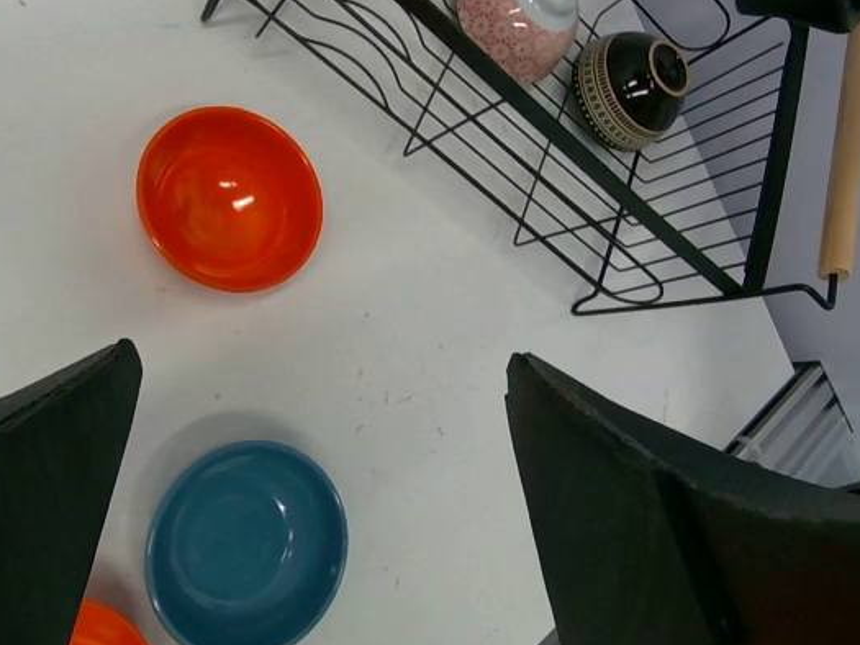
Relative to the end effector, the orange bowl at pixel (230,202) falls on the left.
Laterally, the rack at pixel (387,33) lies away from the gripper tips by 3cm right.
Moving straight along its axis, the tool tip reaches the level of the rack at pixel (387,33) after 40cm.
